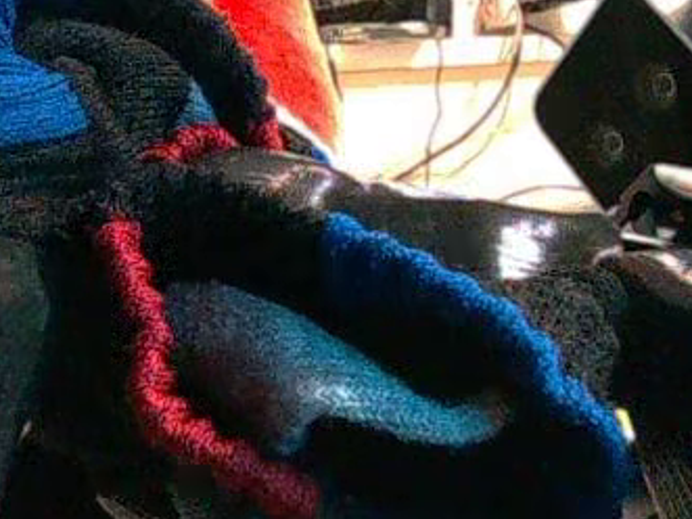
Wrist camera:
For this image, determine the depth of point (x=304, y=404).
Around 73 mm

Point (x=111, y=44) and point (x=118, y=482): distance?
Around 50 mm

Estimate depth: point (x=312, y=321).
Around 83 mm

